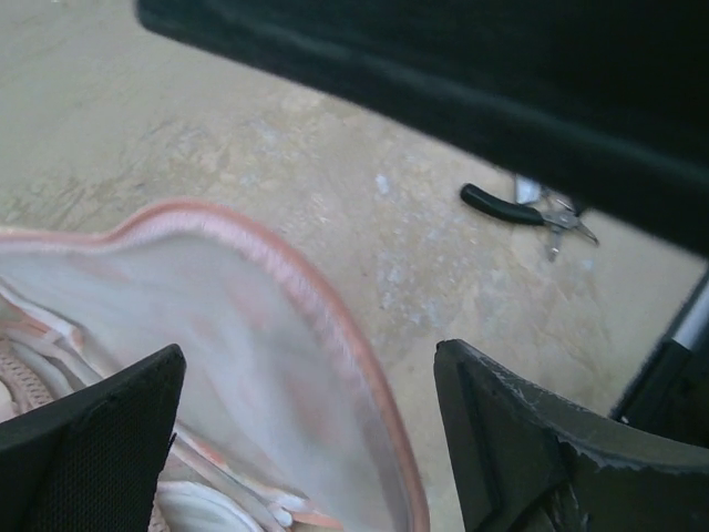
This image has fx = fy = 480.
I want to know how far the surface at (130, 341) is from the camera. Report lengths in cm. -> 29.1 cm
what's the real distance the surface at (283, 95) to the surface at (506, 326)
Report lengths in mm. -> 242 mm
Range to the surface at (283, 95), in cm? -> 37.7 cm
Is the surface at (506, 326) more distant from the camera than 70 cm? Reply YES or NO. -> NO
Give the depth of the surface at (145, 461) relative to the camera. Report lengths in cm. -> 11.3 cm
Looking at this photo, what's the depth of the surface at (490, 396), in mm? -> 106 mm
